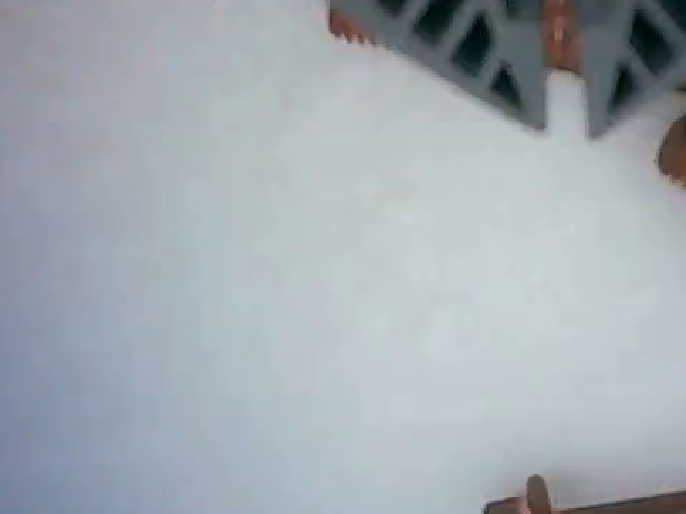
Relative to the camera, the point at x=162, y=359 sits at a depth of 19 centimeters.
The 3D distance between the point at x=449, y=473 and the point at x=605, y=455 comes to 4 centimeters.
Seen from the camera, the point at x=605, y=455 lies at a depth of 17 centimeters.
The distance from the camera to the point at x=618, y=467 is 17 centimeters.
